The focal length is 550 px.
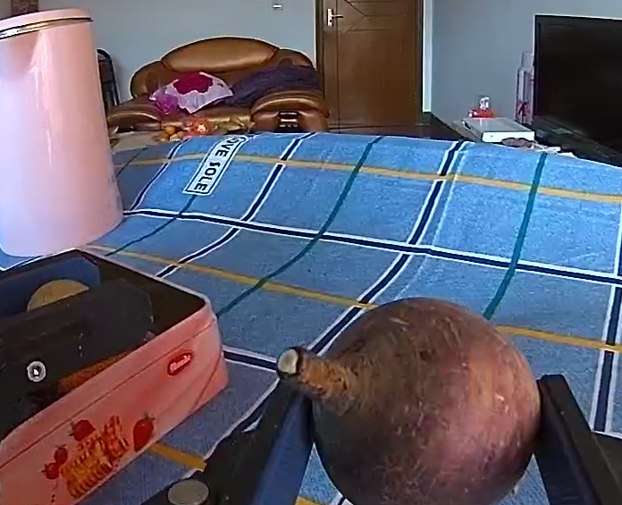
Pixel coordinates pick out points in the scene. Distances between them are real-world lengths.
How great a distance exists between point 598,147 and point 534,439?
1777mm

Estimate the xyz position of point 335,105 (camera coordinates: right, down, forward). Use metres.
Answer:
(0.181, -1.204, 4.428)

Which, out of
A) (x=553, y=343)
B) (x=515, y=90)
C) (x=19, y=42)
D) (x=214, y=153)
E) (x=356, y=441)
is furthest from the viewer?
(x=515, y=90)

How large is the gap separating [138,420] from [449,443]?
0.615 ft

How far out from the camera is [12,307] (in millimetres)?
148

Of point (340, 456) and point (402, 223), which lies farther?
point (402, 223)

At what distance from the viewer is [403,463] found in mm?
90

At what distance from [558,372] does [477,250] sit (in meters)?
0.140

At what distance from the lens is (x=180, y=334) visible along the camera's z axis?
25.4cm

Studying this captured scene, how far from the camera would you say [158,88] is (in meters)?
3.612

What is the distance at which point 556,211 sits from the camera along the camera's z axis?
38.9 cm

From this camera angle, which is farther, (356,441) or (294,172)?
(294,172)

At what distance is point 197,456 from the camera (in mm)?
234

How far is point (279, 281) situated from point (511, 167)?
0.211 m

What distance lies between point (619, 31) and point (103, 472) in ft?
5.591

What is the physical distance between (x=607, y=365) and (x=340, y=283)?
0.184 meters

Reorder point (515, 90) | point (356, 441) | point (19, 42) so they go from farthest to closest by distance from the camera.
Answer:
point (515, 90) > point (19, 42) > point (356, 441)

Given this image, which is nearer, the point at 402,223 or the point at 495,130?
the point at 402,223

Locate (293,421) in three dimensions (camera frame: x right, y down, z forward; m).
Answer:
(-0.004, 0.031, 0.100)

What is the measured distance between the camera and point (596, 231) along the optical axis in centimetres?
36.6

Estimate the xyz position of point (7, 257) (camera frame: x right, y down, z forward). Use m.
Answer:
(-0.295, 0.006, 0.471)

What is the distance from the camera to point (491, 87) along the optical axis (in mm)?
2988

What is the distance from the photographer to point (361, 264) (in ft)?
1.316
